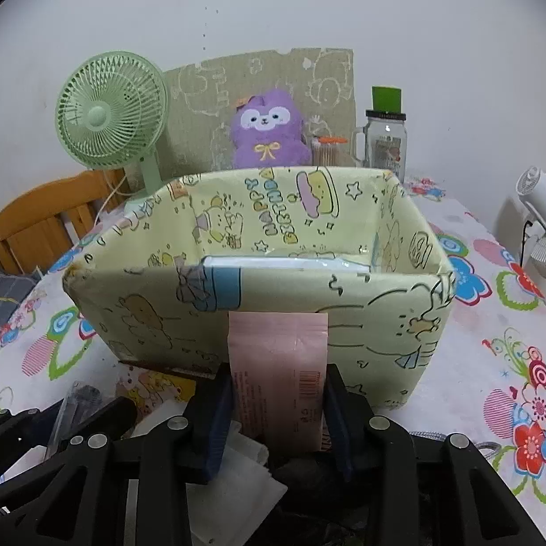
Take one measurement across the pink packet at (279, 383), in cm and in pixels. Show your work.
Actual size ≈ 3.5 cm
Endpoints: (233, 382), (323, 384)
Size in pixels = √((323 - 233)² + (384 - 382)²) = 90 px
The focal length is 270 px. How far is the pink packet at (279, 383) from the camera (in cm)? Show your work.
Depth = focal length × actual size / size in pixels = 270 × 3.5 / 90 = 10.5 cm
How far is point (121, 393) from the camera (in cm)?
13.6
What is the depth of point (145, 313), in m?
0.11
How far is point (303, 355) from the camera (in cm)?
9.7
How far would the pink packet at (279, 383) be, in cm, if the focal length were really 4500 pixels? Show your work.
Depth = focal length × actual size / size in pixels = 4500 × 3.5 / 90 = 175.0 cm
